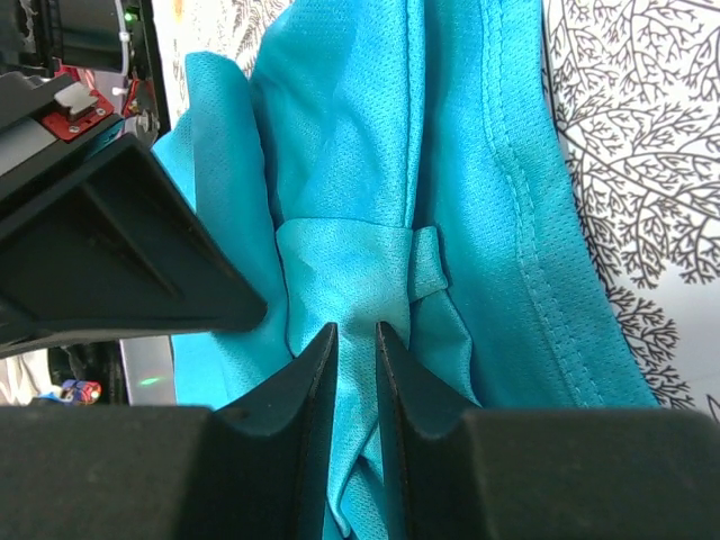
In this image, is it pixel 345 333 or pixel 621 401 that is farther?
pixel 345 333

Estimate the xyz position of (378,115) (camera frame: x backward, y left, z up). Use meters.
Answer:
(-0.120, -0.005, 0.043)

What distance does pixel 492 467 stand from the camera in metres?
0.031

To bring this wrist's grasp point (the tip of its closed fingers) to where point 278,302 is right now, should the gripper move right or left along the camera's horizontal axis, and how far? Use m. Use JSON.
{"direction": "left", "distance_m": 0.031}

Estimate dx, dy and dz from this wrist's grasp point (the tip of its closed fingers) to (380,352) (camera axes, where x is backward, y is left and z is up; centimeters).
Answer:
(3.0, -0.7, -0.2)

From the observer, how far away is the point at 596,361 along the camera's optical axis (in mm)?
91

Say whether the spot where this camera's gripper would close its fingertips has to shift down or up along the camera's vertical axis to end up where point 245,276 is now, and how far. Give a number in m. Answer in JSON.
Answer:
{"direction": "up", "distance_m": 0.019}

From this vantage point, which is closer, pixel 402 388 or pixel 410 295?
pixel 402 388

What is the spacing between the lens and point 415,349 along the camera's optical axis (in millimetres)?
133

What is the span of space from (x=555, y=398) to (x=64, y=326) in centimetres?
12.6

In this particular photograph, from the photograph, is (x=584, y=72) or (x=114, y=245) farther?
(x=114, y=245)

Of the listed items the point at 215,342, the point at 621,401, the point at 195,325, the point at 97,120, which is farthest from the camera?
the point at 215,342

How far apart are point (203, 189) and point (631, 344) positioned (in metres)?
0.154

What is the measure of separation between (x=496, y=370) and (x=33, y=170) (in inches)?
4.99

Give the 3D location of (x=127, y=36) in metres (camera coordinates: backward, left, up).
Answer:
(-0.360, 0.192, 0.197)

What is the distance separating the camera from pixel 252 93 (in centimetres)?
19.2

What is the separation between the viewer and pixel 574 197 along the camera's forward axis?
0.095 m

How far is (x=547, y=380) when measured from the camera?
9.9 cm

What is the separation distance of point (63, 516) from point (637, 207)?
9.7 cm

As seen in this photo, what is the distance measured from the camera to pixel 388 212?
123 millimetres

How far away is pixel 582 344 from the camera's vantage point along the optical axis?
93 millimetres

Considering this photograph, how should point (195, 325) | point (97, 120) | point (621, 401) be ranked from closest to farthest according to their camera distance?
point (621, 401) < point (97, 120) < point (195, 325)

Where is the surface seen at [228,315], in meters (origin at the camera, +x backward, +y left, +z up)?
(-0.161, 0.048, -0.015)

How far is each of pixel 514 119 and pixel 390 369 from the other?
0.063 metres

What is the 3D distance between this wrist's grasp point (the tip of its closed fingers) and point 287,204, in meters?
0.062

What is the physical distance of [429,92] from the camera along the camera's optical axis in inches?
4.65

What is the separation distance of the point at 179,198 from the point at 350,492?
0.118m
